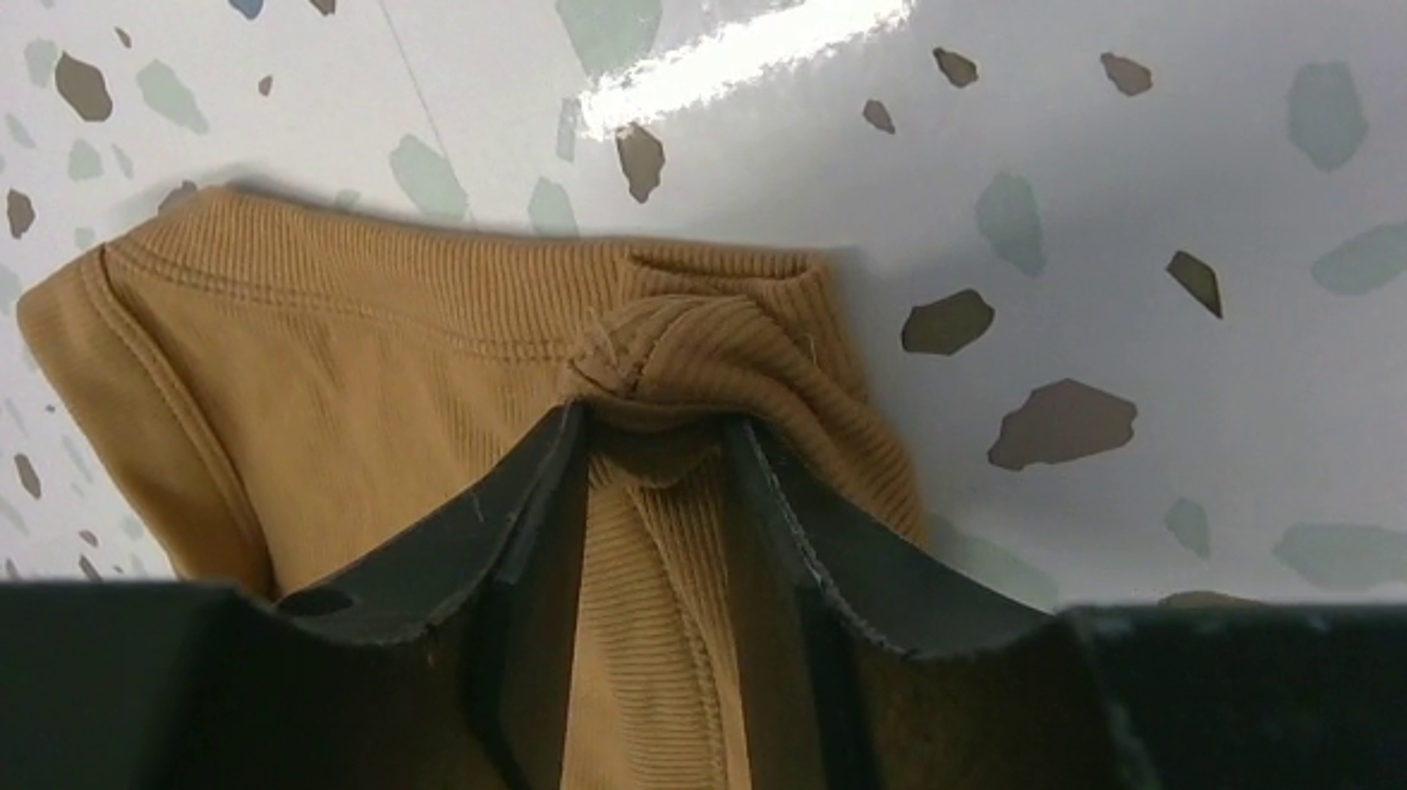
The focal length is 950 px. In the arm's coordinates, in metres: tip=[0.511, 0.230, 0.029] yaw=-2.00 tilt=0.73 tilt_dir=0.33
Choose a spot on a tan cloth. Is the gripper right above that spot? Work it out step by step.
Tan cloth: at (288, 379)
Going straight down, the gripper lands at: (651, 429)
Gap right in the image ≈ -0.095 m
Gap up in the image ≈ -0.015 m, ignoring height (the point only appears above the landing spot because of the viewpoint)
Image right, in the arm's axes = (cos(yaw), sin(yaw)) = (cos(-2.00), sin(-2.00)) = (-0.416, -0.909)
Image up, in the arm's axes = (-sin(yaw), cos(yaw)) = (0.909, -0.416)
Move = gap right * image right + gap up * image up = -0.095 * (-0.416, -0.909) + (-0.015) * (0.909, -0.416) = (0.026, 0.093) m
Target = tip + move = (0.511, 0.230) + (0.026, 0.093) = (0.537, 0.323) m
Distance to move = sqrt(0.026^2 + 0.093^2) = 0.097 m
Lined up (within 0.02 m)? 0.097 >= 0.02, so no
